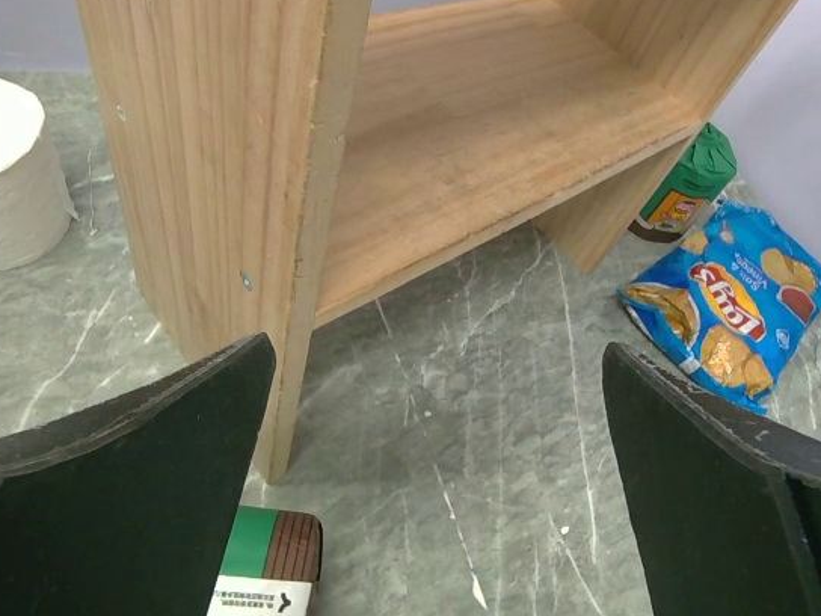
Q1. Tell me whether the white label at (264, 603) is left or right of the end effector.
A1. left

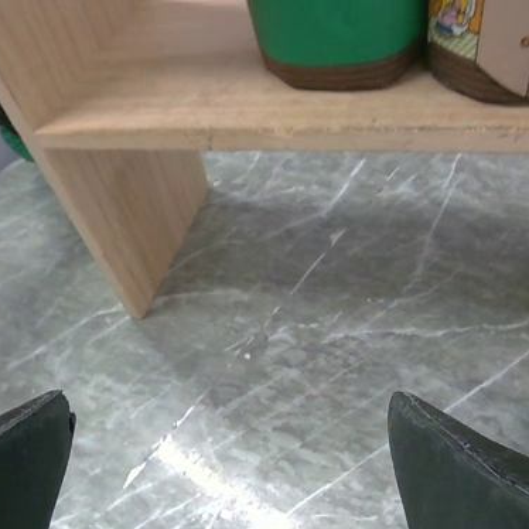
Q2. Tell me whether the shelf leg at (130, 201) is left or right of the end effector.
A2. left

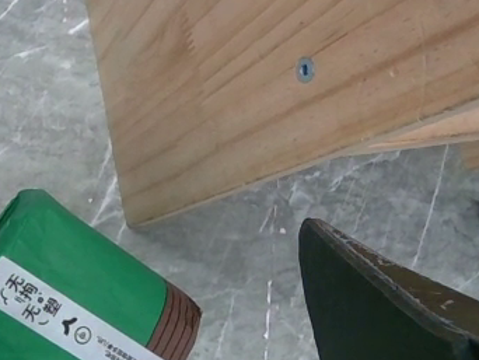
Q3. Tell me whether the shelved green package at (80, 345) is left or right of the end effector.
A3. left

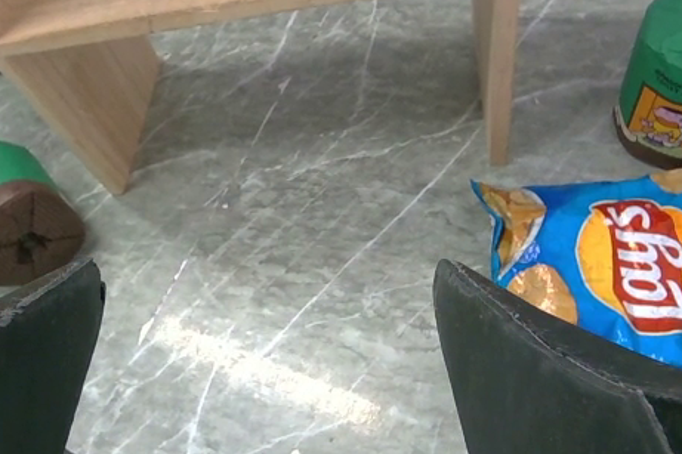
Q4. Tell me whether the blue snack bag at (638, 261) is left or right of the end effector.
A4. right

